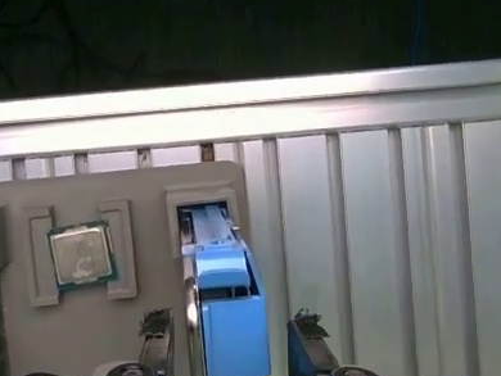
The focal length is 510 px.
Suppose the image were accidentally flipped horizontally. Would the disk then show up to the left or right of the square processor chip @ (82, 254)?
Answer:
left
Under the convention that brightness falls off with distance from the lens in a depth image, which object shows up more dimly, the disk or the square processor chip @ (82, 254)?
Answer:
the square processor chip
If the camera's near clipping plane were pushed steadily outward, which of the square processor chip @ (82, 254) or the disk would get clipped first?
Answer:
the disk
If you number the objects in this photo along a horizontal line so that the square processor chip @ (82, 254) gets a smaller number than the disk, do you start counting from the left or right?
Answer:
left
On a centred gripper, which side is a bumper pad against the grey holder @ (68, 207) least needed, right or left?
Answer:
right
